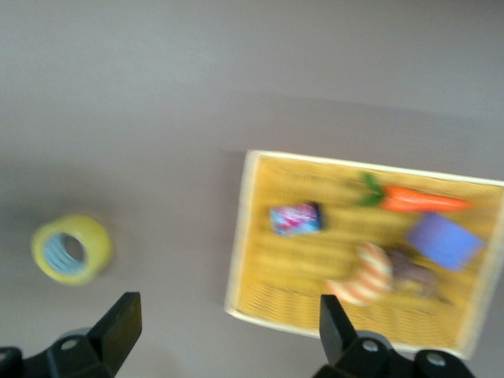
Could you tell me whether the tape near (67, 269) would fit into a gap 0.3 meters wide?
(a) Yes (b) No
(a) Yes
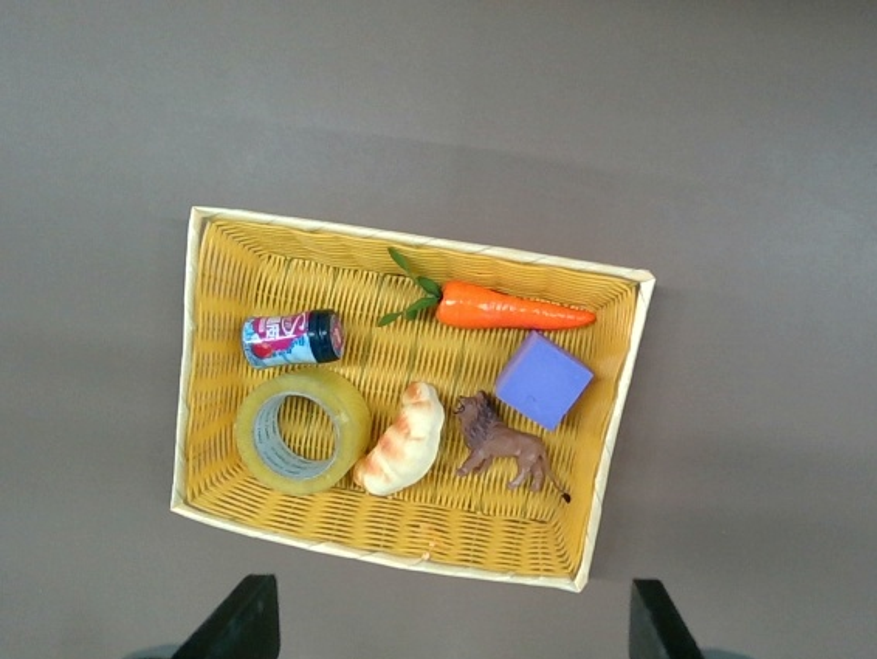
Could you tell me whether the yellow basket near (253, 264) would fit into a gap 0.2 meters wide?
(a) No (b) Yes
(a) No
